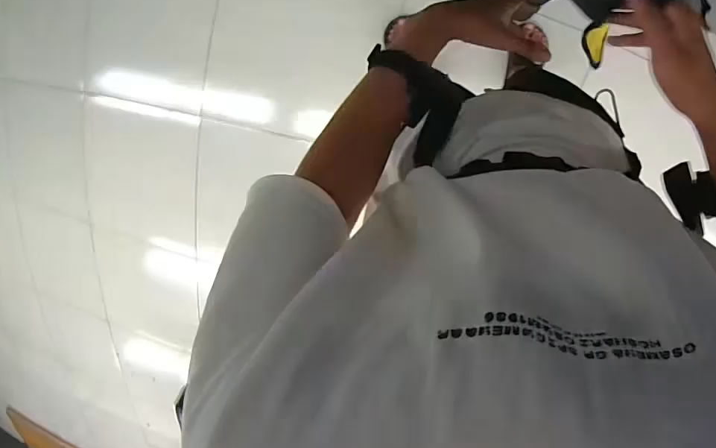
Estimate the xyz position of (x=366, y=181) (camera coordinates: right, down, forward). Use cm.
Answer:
(0.7, -3.9, 42.5)

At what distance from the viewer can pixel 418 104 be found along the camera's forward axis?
0.50 metres

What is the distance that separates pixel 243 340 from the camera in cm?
24.9

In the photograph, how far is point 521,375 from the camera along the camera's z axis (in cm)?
19.0

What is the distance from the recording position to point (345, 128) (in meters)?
0.42

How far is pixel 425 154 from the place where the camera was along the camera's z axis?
1.459 ft

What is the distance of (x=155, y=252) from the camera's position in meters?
1.88

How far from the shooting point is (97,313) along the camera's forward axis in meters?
2.28

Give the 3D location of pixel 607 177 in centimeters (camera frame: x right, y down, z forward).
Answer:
(20.3, -4.1, 33.5)

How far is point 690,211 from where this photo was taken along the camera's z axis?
0.33 meters

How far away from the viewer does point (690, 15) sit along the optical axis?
25.7cm
